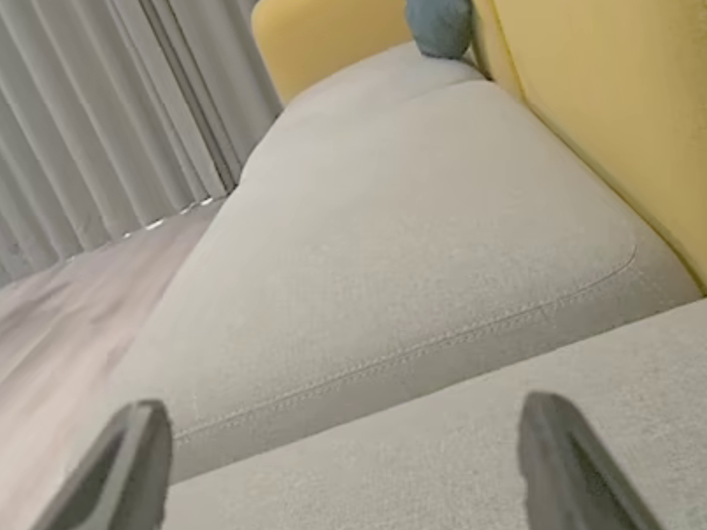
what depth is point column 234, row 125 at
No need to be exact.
387 centimeters.

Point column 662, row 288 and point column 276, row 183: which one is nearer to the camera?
Point column 662, row 288.

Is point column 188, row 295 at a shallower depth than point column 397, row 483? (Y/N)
N.

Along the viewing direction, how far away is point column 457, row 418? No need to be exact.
45 centimeters.

